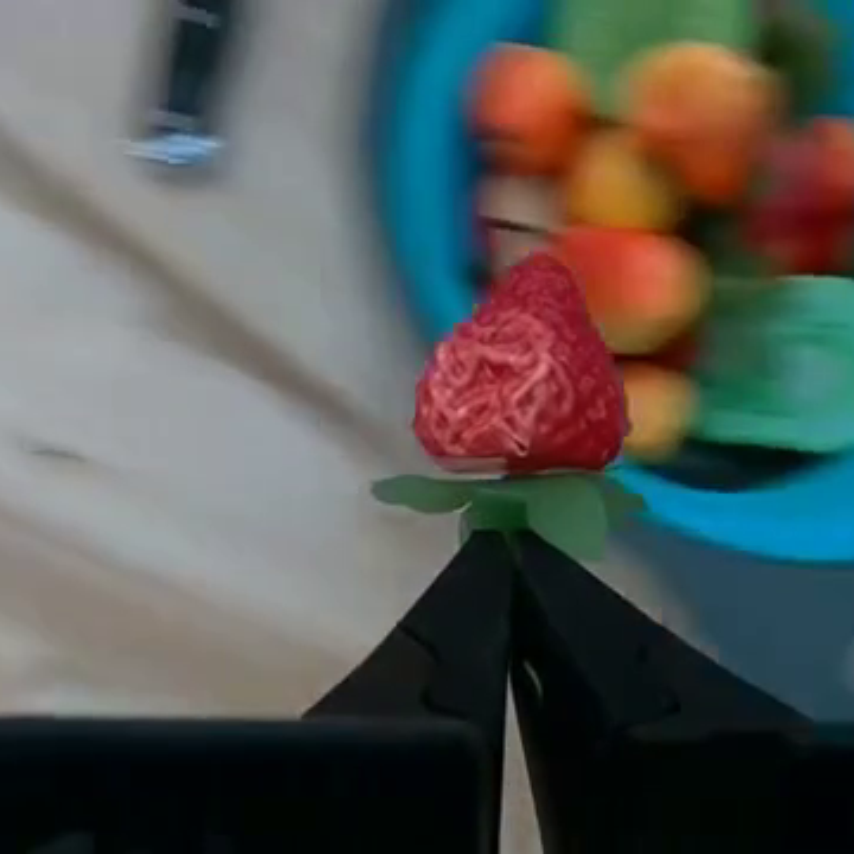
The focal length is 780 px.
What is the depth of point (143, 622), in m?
0.256
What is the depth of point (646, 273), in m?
0.193
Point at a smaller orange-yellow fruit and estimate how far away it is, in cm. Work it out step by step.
Position in the image: (532, 115)
Edge pixels: (530, 46), (530, 171)
Size in the image = 171 − 46 = 125 px
Physical size ≈ 3.1 cm
Distance from the camera = focal length × physical size / size in the image = 780 × 3.1 / 125 = 19.3 cm
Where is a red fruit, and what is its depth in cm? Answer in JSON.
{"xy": [520, 392], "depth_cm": 11.1}
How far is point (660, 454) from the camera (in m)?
0.217
